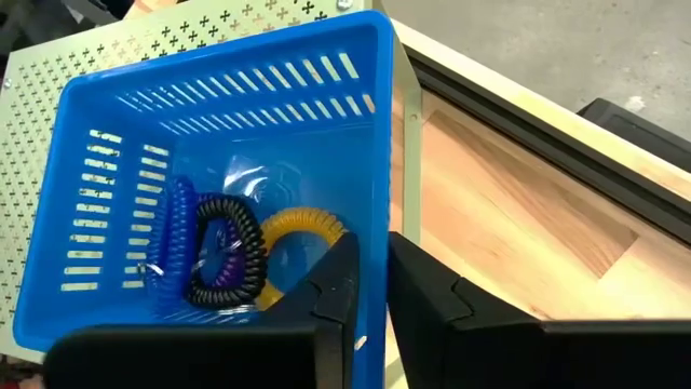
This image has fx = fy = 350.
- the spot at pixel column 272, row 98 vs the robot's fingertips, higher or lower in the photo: higher
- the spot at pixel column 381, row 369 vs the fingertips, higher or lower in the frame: lower
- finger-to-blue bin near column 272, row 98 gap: 0.082 meters
